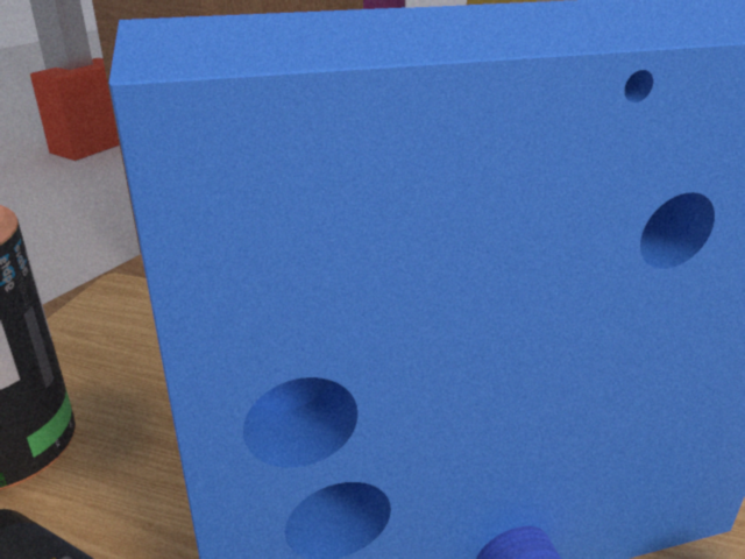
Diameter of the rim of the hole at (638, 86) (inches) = 0.3
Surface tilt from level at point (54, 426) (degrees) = 90
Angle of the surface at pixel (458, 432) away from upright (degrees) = 0
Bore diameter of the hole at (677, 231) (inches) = 1.0
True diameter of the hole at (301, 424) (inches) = 1.3
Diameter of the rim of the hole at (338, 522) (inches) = 1.4
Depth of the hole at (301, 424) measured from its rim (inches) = 1.0
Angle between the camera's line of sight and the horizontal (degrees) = 31
